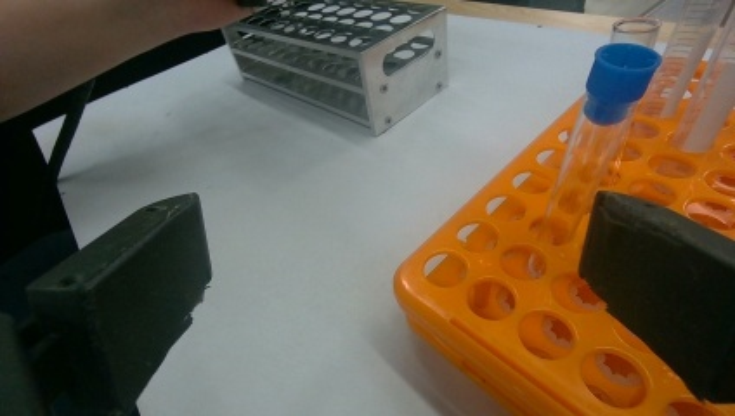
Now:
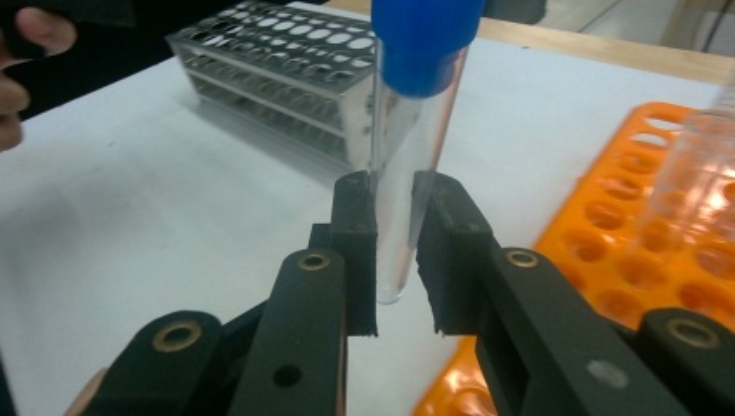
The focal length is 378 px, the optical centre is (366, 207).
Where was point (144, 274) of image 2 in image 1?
hidden
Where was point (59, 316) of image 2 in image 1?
hidden
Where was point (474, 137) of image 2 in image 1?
[482, 100]
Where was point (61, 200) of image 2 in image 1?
[127, 156]
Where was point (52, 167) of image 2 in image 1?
[120, 132]
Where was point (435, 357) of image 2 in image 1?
hidden
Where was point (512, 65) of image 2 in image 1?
[525, 41]
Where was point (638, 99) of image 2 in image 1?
hidden
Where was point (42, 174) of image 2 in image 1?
[112, 137]
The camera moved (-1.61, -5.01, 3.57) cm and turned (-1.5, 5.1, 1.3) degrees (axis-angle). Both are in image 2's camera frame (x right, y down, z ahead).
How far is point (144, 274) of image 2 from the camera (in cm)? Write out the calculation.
In image 1: hidden, so can't triangulate
Depth ≈ 25.3 cm
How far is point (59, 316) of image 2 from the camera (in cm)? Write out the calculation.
In image 1: hidden, so can't triangulate
Depth ≈ 23.9 cm
